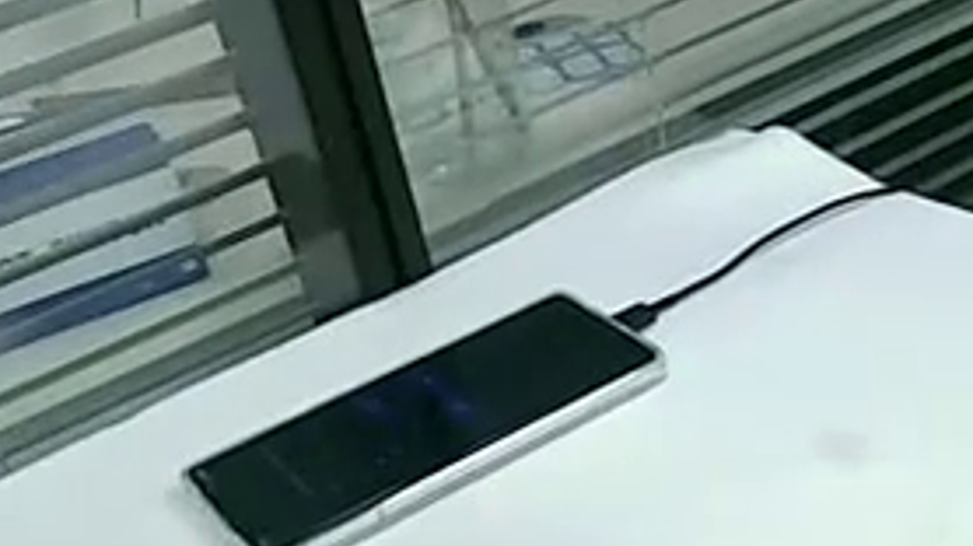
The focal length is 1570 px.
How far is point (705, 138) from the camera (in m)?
0.853
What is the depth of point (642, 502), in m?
0.539
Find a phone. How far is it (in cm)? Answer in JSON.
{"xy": [432, 428], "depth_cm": 58.6}
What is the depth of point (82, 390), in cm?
70.8
